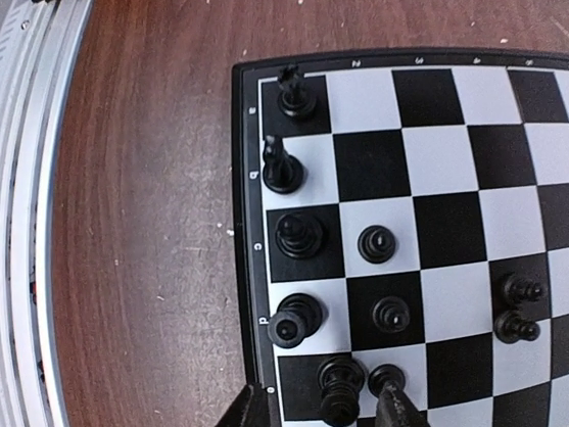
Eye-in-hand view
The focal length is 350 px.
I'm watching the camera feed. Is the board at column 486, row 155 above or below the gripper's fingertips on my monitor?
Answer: Above
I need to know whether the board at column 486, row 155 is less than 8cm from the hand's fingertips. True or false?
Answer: False
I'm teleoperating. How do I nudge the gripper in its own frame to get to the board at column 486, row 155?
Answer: Right by 7.7cm / up by 5.2cm / forward by 8.1cm
